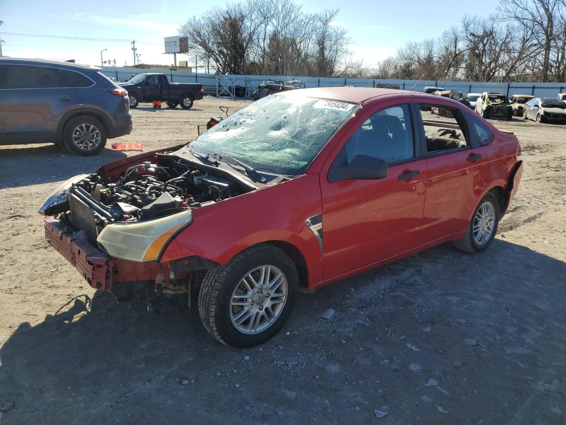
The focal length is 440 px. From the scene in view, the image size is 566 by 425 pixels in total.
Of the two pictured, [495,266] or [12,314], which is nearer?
[12,314]

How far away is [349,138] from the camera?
3.56 m

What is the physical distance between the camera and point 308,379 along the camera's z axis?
9.63 feet

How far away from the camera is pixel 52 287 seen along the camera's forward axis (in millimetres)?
3965

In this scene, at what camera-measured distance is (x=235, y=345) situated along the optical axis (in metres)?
3.14

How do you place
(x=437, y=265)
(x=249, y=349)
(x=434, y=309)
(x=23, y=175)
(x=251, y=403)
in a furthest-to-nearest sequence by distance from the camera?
1. (x=23, y=175)
2. (x=437, y=265)
3. (x=434, y=309)
4. (x=249, y=349)
5. (x=251, y=403)

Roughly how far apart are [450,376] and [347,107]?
2245 mm

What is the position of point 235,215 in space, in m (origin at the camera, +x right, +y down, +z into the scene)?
(-0.31, 0.02, 2.94)

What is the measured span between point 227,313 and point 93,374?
949mm

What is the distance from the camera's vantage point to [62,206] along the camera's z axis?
3842mm

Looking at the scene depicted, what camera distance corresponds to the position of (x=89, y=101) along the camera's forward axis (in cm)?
895

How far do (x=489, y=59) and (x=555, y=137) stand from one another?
133 ft

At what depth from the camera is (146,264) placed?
9.57 feet

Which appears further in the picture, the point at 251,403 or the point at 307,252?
the point at 307,252

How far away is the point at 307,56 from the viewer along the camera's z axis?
56.2 m

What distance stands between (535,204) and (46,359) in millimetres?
7165

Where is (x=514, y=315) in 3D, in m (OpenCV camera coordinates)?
(2.01, 0.90, 3.85)

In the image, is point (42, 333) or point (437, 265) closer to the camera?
point (42, 333)

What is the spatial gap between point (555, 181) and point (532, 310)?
605 cm

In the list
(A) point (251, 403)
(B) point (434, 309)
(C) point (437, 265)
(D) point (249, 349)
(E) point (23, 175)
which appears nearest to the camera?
(A) point (251, 403)

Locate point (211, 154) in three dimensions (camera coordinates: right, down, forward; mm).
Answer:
(-636, -514, 3939)

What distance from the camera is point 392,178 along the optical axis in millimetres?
3787

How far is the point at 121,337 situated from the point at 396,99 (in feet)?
10.1
